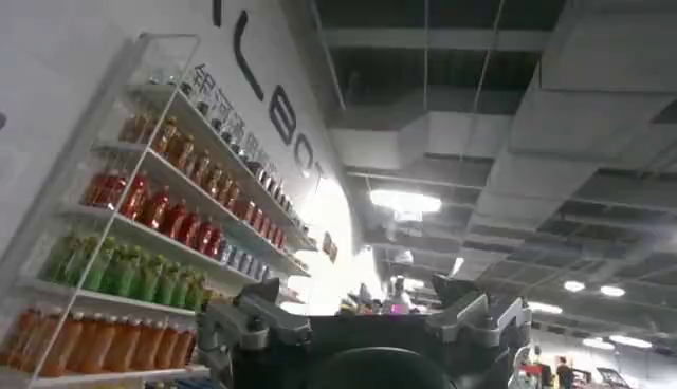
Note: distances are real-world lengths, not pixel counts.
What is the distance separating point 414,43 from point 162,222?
3040 mm

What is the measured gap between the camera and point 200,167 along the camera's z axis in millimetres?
1928

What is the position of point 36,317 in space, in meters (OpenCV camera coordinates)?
(-1.156, 0.447, 1.294)

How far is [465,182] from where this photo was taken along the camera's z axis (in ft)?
18.324

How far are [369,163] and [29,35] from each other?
4.429 metres

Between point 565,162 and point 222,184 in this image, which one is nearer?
point 222,184

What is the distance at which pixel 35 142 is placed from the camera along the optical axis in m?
1.344

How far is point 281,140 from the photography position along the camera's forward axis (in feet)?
11.318

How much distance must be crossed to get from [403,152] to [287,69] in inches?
87.33

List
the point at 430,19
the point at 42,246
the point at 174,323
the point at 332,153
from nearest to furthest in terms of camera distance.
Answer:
the point at 42,246, the point at 174,323, the point at 430,19, the point at 332,153

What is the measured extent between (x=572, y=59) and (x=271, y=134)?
2.580m

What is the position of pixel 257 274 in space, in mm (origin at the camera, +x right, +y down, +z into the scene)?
(-765, 682, 3161)

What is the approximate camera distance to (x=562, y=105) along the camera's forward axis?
125.26 inches

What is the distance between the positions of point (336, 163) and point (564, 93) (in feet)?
10.318

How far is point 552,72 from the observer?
9.368 feet

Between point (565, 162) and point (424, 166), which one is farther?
point (424, 166)

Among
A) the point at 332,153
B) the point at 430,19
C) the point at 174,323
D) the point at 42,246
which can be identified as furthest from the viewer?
the point at 332,153

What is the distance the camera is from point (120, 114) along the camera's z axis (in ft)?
5.280

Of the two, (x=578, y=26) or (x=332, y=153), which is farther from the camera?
(x=332, y=153)

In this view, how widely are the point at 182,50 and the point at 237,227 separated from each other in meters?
1.120

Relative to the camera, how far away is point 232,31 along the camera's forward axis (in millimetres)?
2409

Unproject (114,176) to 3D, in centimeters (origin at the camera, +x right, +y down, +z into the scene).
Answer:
(-99.3, -10.4, 149.9)

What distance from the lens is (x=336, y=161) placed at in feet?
17.650
